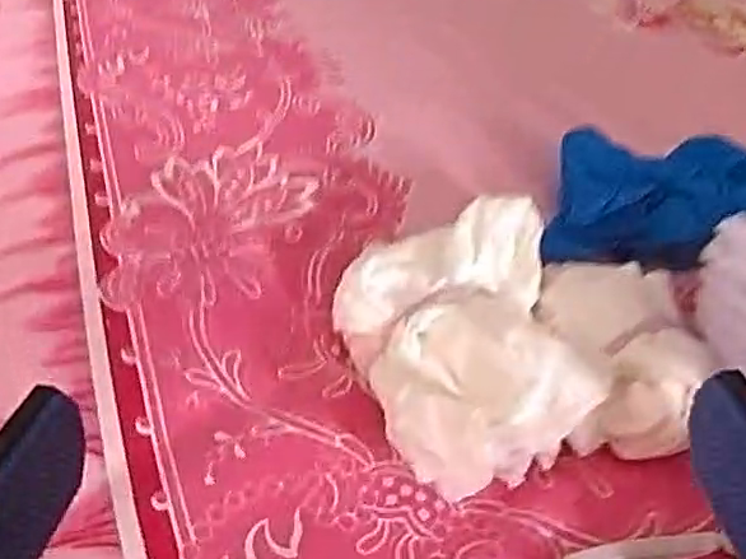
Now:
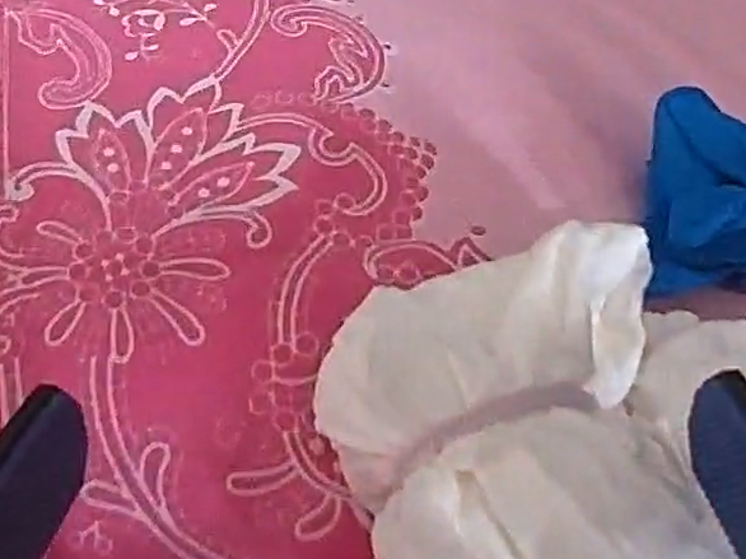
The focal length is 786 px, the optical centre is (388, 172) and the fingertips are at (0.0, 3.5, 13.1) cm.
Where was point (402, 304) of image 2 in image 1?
[385, 250]
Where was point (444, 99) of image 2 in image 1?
[418, 149]
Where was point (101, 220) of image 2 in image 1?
[188, 226]
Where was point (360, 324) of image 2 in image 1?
[360, 263]
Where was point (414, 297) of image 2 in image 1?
[391, 246]
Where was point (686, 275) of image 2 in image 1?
[585, 246]
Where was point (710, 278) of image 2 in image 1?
[604, 247]
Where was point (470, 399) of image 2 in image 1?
[423, 293]
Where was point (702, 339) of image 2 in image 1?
[582, 272]
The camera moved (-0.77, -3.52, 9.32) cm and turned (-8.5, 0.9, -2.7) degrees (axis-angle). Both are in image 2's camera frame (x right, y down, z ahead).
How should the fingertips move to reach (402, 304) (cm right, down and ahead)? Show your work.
Same point in image 1: (385, 250)
Lens distortion: small
With the camera's turn undone = (385, 250) rotated by (8.5, -0.9, 2.7) degrees = (372, 133)
Disparity in y = 133 - 304 = -171 px
Pixels from centre = 133 - 172 = -39 px
Depth = (focal length * move down - pixels from centre * move ahead) / disparity = (786 * (-3.52) - (-39) * 9.32) / (-171) = (-2766.72 - (-363.48)) / (-171) = -2403.24 / (-171) = 14.1 cm
Right of the camera = (x - centre x) * depth / focal length = (402 - 388) * 14.1 / 786 = 0.3 cm
Down from the camera = (y - centre y) * depth / focal length = (304 - 172) * 14.1 / 786 = 2.4 cm
From the fingertips = (right, down, depth) - fingertips = (0.3, 2.4, 14.1) - (0.0, 3.5, 13.1) = (0.3, -1.1, 1.0) cm
Between the fingers? maybe
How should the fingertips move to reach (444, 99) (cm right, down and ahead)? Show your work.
Same point in image 1: (418, 149)
Lens distortion: small
With the camera's turn undone = (418, 149) rotated by (8.5, -0.9, 2.7) degrees = (410, 32)
Disparity in y = 32 - 99 = -67 px
Pixels from centre = 32 - 172 = -140 px
Depth = (focal length * move down - pixels from centre * move ahead) / disparity = (786 * (-3.52) - (-140) * 9.32) / (-67) = (-2766.72 - (-1304.8)) / (-67) = -1461.92 / (-67) = 21.8 cm
Right of the camera = (x - centre x) * depth / focal length = (444 - 388) * 21.8 / 786 = 1.6 cm
Down from the camera = (y - centre y) * depth / focal length = (99 - 172) * 21.8 / 786 = -2.0 cm
From the fingertips = (right, down, depth) - fingertips = (1.6, -2.0, 21.8) - (0.0, 3.5, 13.1) = (1.6, -5.5, 8.7) cm
Between the fingers? no
